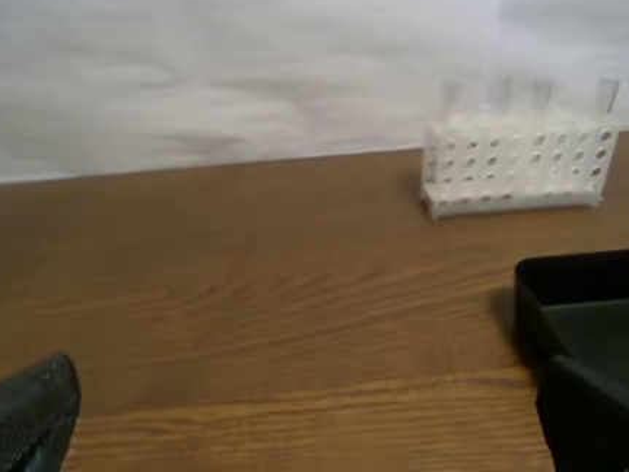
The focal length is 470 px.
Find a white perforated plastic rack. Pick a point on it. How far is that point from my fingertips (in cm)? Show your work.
Where the fingertips would meet: pixel (306, 385), depth ≈ 9.6 cm
White perforated plastic rack: pixel (511, 160), depth ≈ 45.0 cm
Ahead = object depth - fingertip depth = 45.0 - 9.6 = 35.4 cm
Right of the fingertips ≈ 19.7 cm
Down from the fingertips ≈ -8.4 cm
Distance = sqrt(ahead^2 + right^2 + down^2) = sqrt(35.4^2 + 19.7^2 + (-8.4)^2) = 41.4 cm
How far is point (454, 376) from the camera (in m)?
0.313
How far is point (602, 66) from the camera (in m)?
0.621
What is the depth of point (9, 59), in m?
0.551
